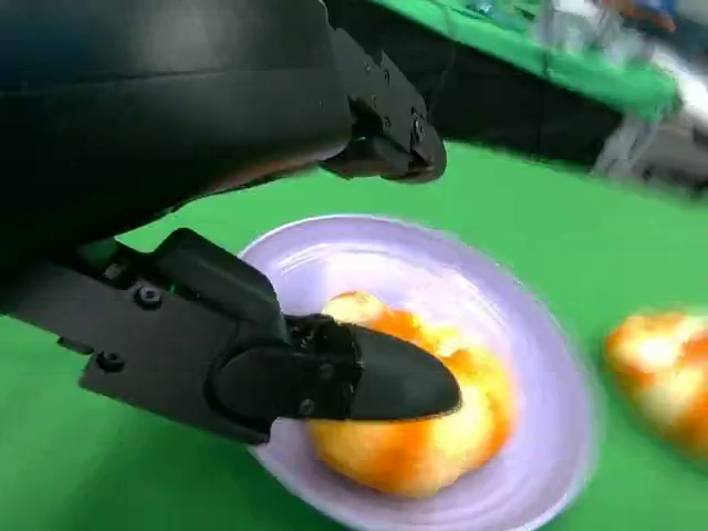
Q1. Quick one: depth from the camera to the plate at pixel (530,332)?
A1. 10.8 inches

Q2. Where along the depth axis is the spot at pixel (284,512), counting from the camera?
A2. 6.6 inches

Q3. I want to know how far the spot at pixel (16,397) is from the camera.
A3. 7.0 inches

